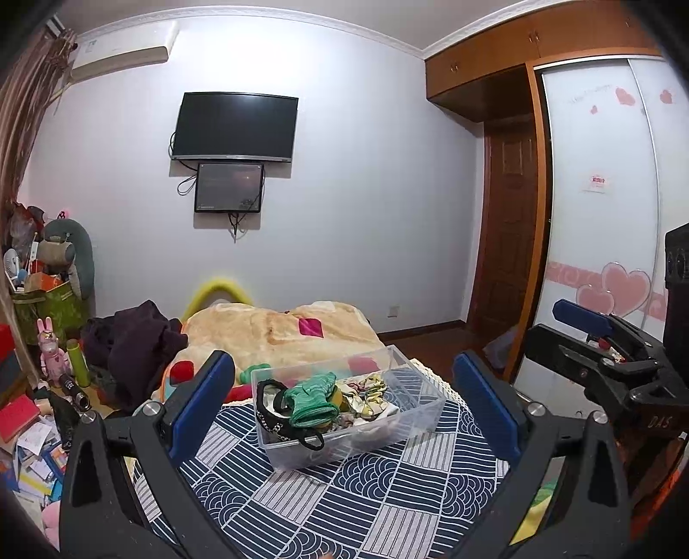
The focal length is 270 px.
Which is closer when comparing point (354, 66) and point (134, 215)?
point (134, 215)

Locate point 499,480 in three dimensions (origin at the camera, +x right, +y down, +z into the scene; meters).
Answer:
(0.209, 0.274, 0.232)

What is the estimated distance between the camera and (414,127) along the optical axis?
1787 millimetres

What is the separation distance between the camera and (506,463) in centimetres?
25.7

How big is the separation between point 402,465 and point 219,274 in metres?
1.49

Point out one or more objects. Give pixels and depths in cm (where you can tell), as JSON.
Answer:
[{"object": "clear plastic bin", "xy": [413, 423]}, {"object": "black strap", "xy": [282, 431], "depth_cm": 26.5}, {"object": "beige blanket", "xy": [280, 331], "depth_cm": 84.2}, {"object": "floral scrunchie", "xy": [366, 394], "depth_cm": 36.7}, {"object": "wardrobe", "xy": [603, 214]}, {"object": "dark garment", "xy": [138, 339], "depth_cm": 56.7}]

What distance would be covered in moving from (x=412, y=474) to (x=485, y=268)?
7.414ft

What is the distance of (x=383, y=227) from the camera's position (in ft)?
6.12

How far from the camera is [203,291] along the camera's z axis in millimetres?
1437

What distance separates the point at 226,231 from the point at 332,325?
0.94 meters

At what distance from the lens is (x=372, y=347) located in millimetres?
889

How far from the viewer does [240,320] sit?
32.87 inches

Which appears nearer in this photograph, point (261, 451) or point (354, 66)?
point (261, 451)

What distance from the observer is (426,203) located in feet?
6.48

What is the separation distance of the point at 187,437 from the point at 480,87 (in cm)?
219.5

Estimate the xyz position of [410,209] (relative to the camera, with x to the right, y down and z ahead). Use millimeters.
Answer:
(493, -522, 1928)

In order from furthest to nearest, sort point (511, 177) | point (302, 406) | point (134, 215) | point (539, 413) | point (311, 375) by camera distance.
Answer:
1. point (511, 177)
2. point (134, 215)
3. point (311, 375)
4. point (302, 406)
5. point (539, 413)

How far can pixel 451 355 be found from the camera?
1.93 meters
